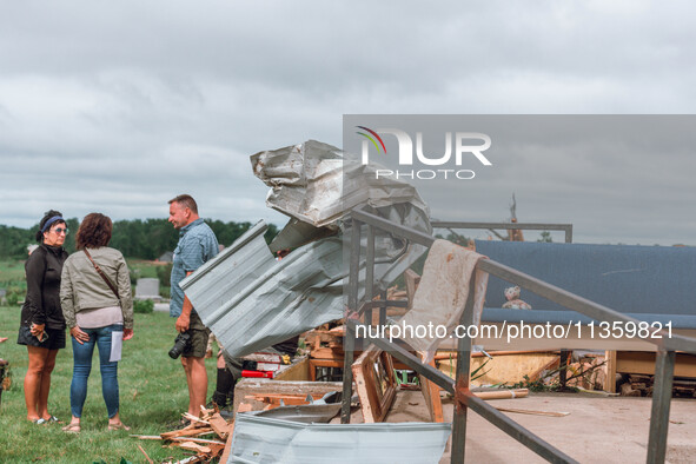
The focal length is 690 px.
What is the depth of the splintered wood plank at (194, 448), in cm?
518.4
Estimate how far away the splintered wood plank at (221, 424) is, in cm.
538.9
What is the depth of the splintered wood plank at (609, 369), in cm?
614.8
